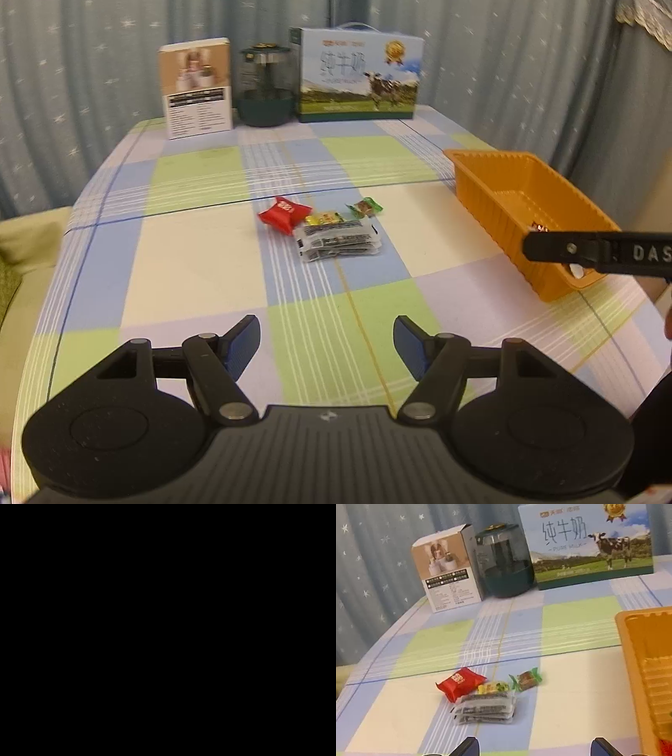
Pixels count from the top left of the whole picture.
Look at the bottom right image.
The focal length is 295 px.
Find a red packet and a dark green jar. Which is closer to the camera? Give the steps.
Red packet: pixel (460, 683), depth ≈ 40.9 cm
Dark green jar: pixel (505, 561), depth ≈ 63.6 cm
Compare the depths: 40.9 < 63.6
Closer to the camera: red packet
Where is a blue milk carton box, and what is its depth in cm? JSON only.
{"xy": [586, 537], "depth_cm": 58.3}
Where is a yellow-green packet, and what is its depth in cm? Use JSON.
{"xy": [496, 687], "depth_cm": 40.3}
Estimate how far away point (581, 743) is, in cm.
30.8
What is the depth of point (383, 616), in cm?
99.6
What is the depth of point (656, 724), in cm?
29.7
